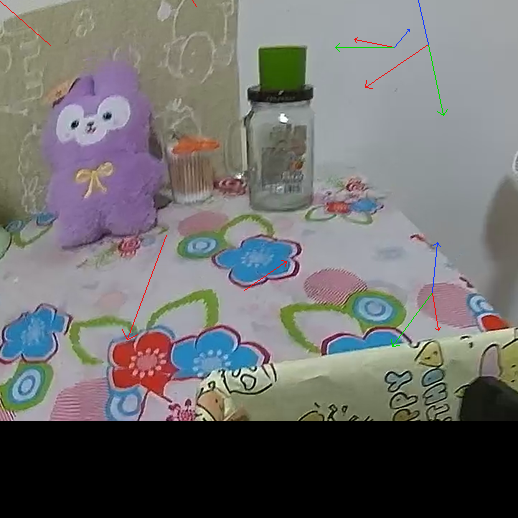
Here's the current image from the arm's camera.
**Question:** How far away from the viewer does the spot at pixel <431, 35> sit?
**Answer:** about 23.6 inches

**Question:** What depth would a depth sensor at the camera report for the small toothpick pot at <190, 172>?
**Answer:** about 21.5 inches

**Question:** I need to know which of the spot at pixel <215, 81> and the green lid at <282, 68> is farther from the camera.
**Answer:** the spot at pixel <215, 81>

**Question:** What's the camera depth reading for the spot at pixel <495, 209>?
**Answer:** about 29.4 inches

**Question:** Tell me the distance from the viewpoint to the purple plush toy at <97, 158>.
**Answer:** about 18.6 inches

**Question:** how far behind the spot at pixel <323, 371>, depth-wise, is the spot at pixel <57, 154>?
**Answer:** about 13.0 inches

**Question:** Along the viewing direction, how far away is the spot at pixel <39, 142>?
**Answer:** about 22.4 inches

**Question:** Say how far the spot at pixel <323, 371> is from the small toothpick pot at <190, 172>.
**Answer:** about 16.6 inches

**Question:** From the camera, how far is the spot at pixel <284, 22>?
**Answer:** about 22.4 inches

